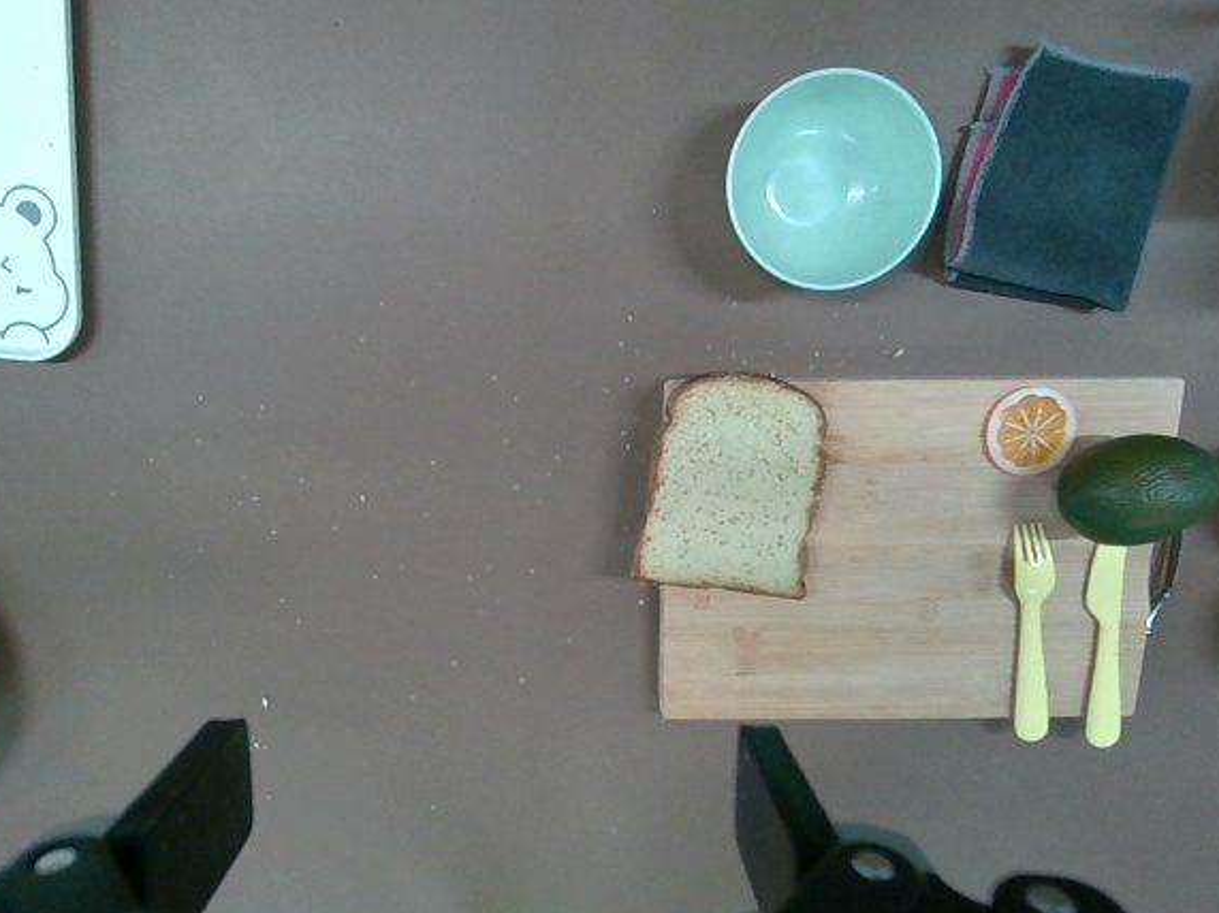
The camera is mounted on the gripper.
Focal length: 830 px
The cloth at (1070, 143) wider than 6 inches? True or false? false
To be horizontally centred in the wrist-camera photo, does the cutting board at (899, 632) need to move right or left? left
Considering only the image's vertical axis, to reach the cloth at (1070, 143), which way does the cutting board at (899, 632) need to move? up
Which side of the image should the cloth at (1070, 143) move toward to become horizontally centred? left
